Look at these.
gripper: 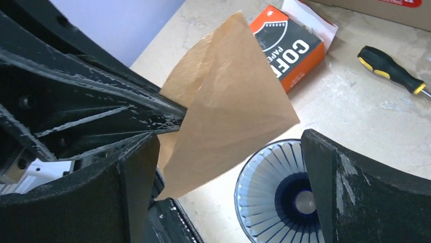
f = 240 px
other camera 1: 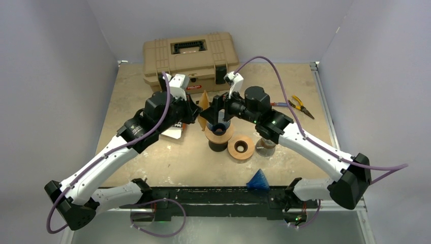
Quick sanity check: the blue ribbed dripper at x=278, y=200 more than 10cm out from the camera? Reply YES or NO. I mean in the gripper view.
YES
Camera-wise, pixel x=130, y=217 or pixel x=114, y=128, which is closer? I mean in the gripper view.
pixel x=130, y=217
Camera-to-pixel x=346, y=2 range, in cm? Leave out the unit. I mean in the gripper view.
39.7
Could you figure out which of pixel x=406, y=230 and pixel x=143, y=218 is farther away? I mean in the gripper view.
pixel x=143, y=218
